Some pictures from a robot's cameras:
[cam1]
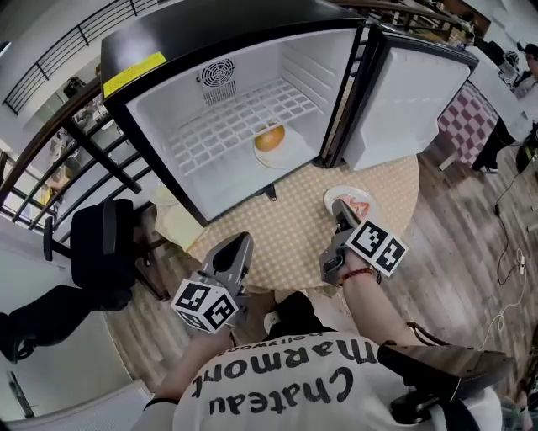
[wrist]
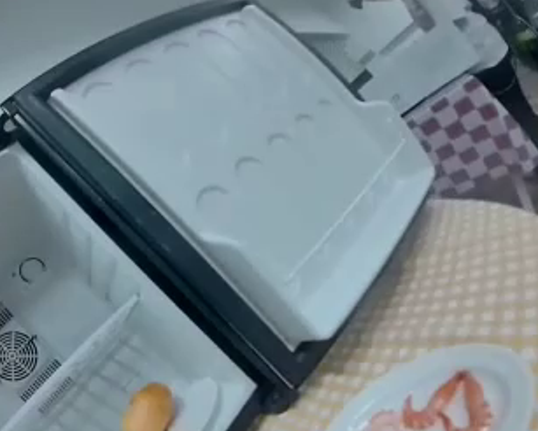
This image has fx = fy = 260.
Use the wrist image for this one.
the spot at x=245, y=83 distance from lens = 355 millimeters.
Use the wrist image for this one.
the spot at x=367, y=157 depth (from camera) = 402 millimeters.
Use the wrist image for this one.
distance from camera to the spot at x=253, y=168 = 308 millimeters.
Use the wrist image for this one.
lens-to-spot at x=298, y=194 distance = 323 millimeters.
